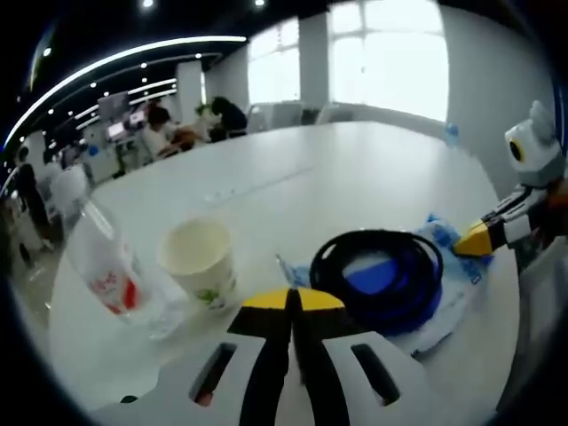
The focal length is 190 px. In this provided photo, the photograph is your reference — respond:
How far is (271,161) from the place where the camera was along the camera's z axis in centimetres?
55.5

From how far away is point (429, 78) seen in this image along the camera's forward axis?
1.300m

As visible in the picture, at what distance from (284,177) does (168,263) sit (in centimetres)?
34.9

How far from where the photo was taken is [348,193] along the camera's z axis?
1.215ft

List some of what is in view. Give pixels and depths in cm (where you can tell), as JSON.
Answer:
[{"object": "clear plastic bag", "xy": [447, 288]}, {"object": "white paper cup", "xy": [200, 262], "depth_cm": 14.6}, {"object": "white table", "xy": [355, 169], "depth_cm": 48.9}, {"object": "clear plastic bottle", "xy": [106, 267]}, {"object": "black cable coil", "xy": [376, 267]}]

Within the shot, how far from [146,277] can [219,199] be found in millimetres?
214

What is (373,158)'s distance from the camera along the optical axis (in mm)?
583

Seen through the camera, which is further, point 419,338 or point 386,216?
point 386,216

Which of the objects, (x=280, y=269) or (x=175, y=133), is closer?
(x=280, y=269)

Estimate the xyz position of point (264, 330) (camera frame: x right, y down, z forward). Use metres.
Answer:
(-0.012, 0.053, 0.068)

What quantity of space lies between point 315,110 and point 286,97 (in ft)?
3.866

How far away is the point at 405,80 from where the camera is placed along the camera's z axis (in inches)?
60.58

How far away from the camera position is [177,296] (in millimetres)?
173

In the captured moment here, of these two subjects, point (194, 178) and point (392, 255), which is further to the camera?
point (194, 178)

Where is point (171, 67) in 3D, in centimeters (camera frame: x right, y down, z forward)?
(-341.8, -402.7, 338.3)

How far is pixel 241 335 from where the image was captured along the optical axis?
63 mm

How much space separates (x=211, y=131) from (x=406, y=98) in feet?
8.713

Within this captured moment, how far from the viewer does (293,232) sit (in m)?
0.274
